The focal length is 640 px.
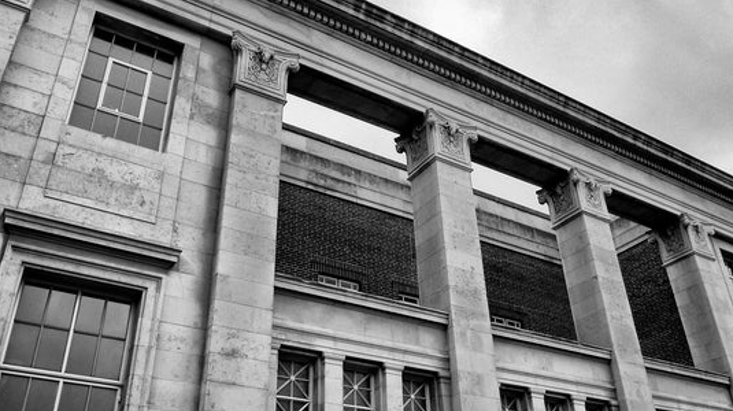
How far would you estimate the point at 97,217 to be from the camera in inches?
360

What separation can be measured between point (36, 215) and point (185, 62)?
4016mm

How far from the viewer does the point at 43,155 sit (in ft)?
30.1

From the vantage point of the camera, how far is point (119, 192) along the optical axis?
9.49m

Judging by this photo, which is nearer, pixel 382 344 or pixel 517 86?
pixel 382 344

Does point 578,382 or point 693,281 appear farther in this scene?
point 693,281

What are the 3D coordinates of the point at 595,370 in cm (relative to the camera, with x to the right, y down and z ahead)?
(480, 346, 1347)

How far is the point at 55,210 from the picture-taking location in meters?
8.88

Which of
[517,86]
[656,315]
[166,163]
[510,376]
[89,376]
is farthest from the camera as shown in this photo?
[656,315]

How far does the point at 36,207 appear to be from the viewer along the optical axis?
878cm

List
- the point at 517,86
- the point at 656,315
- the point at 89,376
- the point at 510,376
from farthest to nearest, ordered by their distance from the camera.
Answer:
the point at 656,315 → the point at 517,86 → the point at 510,376 → the point at 89,376

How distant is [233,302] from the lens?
30.9 ft

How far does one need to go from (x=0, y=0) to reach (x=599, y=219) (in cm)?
1317

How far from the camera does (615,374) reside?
1353 centimetres

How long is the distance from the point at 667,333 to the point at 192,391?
15.9 meters

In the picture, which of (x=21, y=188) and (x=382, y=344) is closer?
(x=21, y=188)

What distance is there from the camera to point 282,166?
16.8 m

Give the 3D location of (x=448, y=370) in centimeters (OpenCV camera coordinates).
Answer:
(147, 294, 1150)

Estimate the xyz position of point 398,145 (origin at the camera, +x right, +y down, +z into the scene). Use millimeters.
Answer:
(712, -1344, 14437)

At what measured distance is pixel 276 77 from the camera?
11885mm

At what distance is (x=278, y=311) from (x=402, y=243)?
8.40 m

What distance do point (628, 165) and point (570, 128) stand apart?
7.67 feet

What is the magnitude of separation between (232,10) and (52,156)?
4.64m
